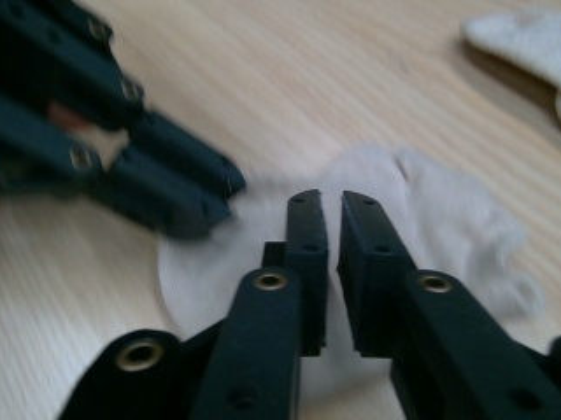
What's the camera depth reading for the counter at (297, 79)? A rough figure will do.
It's roughly 19 cm from the lens.

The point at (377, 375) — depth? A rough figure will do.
10 cm.

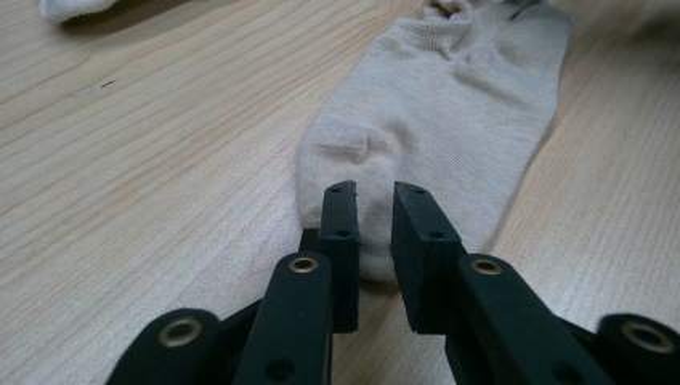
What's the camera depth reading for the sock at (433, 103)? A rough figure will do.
It's roughly 14 cm from the lens.

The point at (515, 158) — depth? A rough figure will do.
12 cm.

